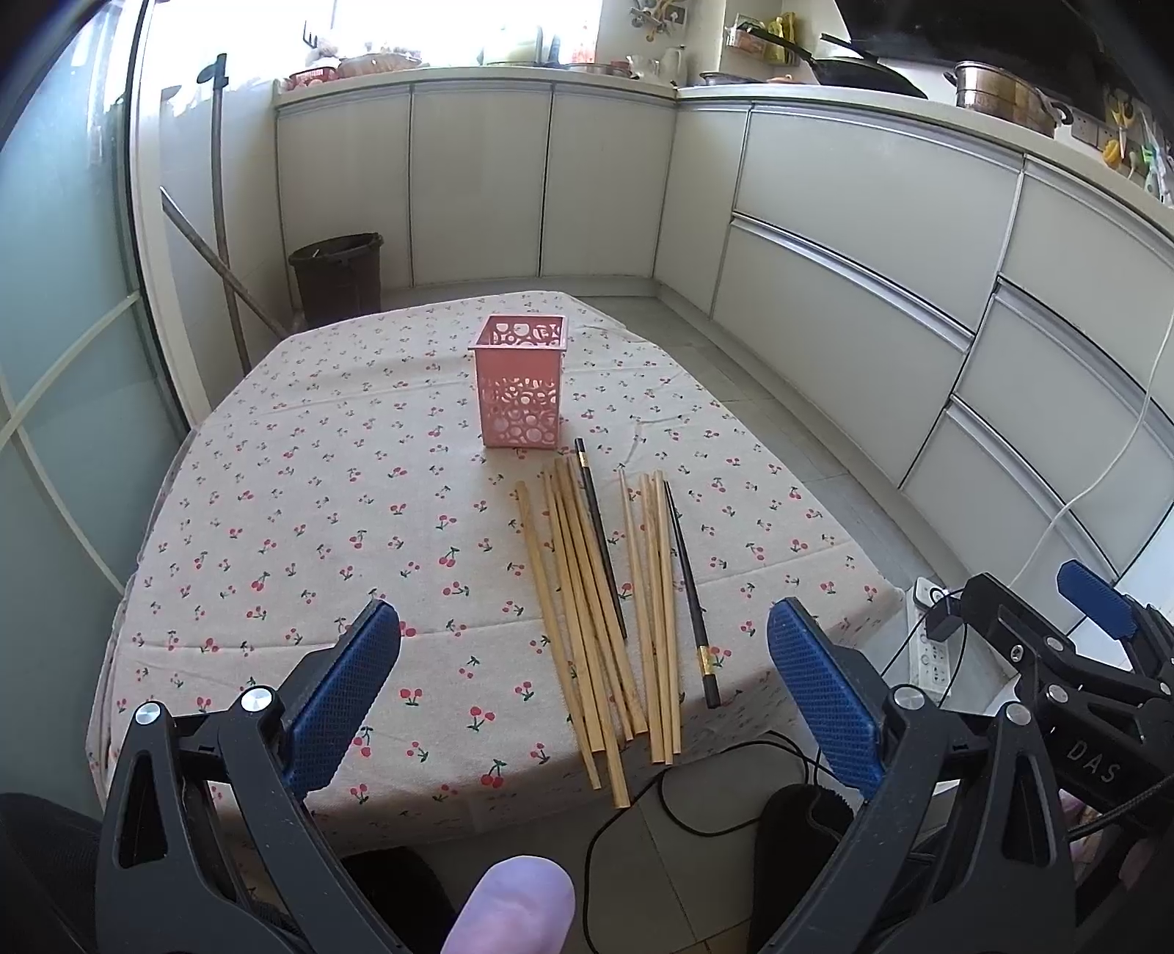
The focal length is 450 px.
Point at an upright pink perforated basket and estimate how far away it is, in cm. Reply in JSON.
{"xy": [523, 391], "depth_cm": 36.9}
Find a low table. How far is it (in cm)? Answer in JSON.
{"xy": [309, 514], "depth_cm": 32.1}
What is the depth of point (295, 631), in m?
0.244
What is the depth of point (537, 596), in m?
0.293
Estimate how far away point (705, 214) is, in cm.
110.3
